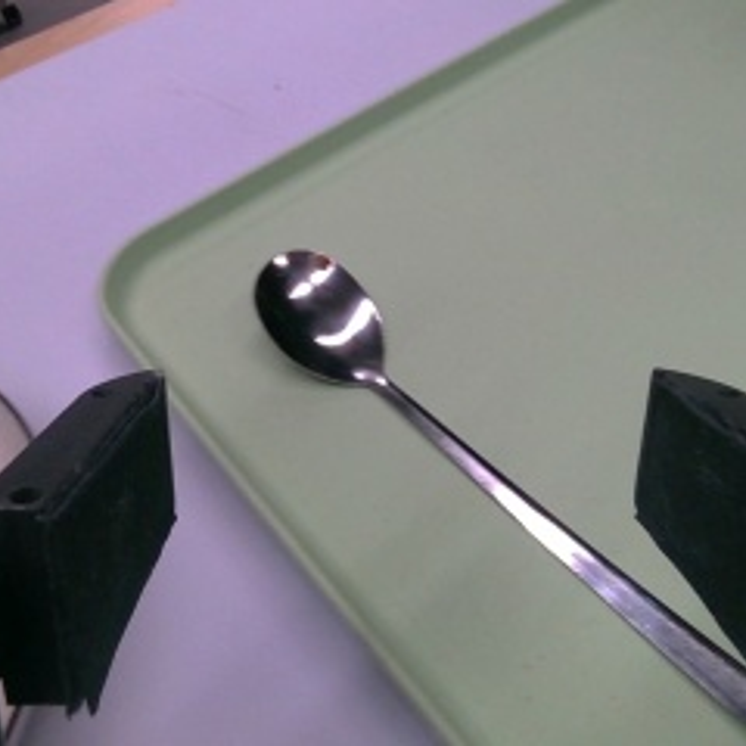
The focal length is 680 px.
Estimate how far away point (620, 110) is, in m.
0.286
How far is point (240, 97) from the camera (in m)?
0.330
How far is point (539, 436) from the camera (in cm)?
19.2
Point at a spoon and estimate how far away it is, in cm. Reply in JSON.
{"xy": [318, 315], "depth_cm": 21.6}
